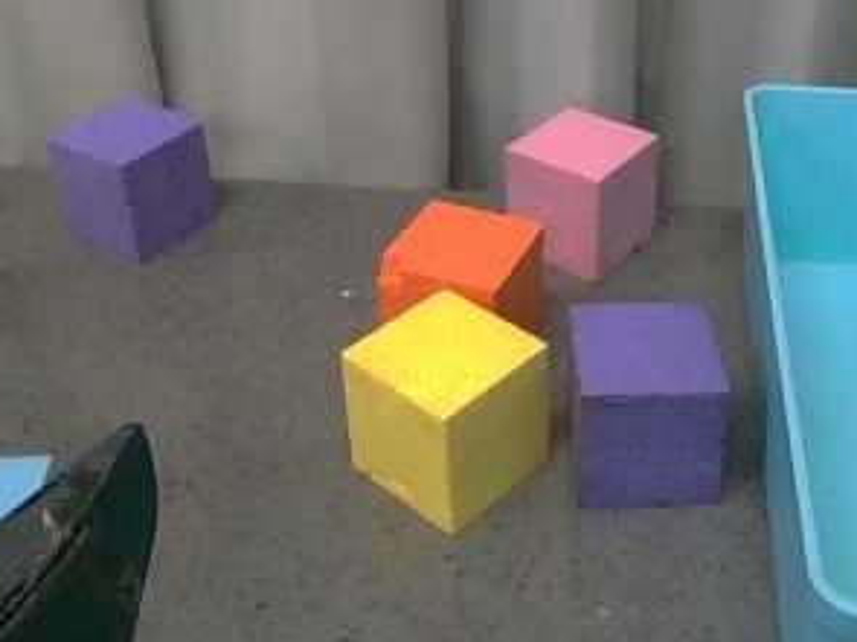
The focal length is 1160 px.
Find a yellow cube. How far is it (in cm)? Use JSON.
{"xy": [448, 384], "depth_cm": 44.0}
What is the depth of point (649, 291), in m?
0.605
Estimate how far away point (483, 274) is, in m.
0.502
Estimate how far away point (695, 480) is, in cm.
46.1
